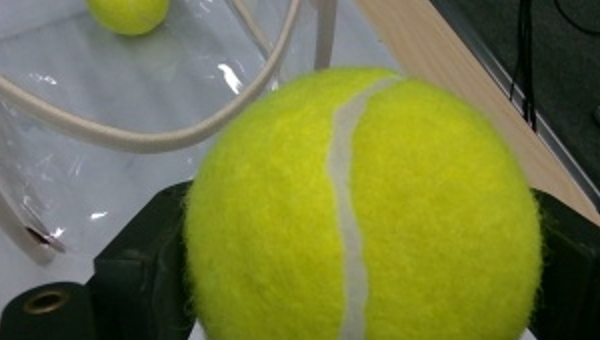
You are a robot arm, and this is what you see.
Tell me the distance from the viewpoint to pixel (41,75). No need to be exact.
0.37 meters
Between pixel (353,299) and the bag @ (41,115), what's the distance? No need to be exact.
0.12 meters
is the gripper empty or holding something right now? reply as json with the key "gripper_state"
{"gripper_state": "holding something"}
Given 0.3 meters, is the bag @ (41,115) nearer the camera than that?
Yep
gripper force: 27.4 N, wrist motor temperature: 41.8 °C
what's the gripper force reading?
the gripper force is reading 27.4 N.
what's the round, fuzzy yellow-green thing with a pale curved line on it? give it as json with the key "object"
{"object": "tennis ball"}
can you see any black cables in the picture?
yeah, near the top right
Say the depth of pixel (267,259). No need to be exact.
0.06 meters
